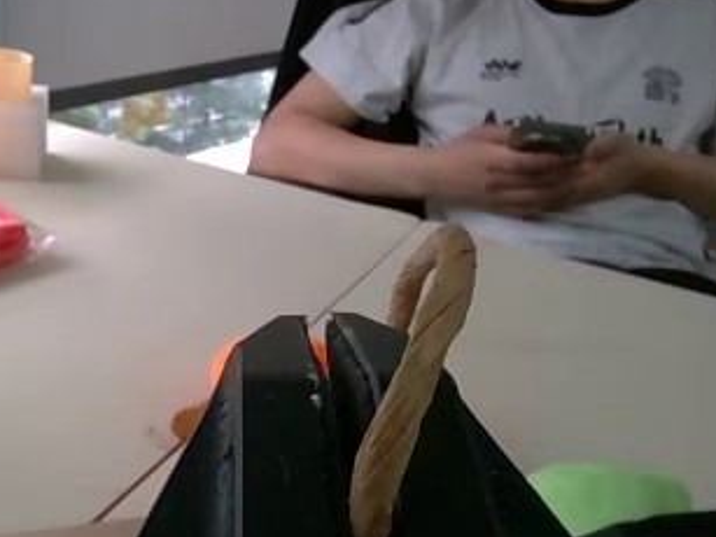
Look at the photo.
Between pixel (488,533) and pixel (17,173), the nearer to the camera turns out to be pixel (488,533).
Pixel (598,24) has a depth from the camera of 110 cm.
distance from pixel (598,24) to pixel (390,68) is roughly 24 cm
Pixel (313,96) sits 120 cm from the camera.
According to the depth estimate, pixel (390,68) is 114 cm from the camera.
